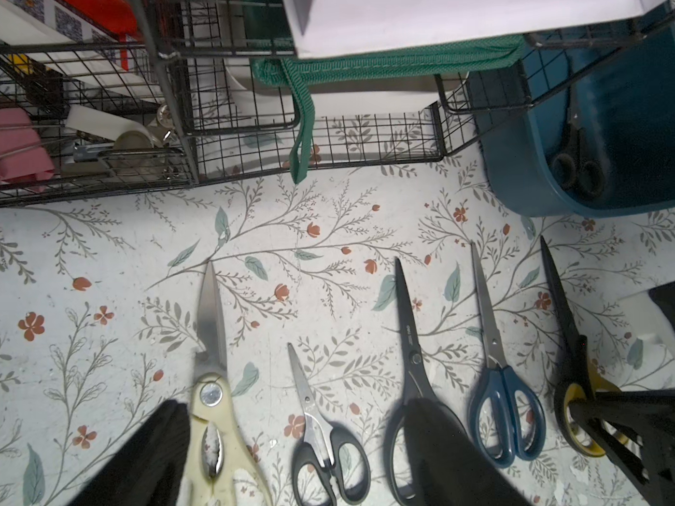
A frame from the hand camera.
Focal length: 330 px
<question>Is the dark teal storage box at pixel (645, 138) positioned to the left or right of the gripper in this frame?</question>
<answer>right</answer>
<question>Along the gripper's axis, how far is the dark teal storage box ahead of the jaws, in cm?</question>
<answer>23.6</answer>
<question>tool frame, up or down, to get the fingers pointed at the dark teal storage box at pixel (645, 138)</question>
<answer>up</answer>
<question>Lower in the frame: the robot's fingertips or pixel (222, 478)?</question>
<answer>pixel (222, 478)</answer>
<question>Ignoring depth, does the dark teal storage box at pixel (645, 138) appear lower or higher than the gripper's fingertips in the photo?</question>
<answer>higher</answer>
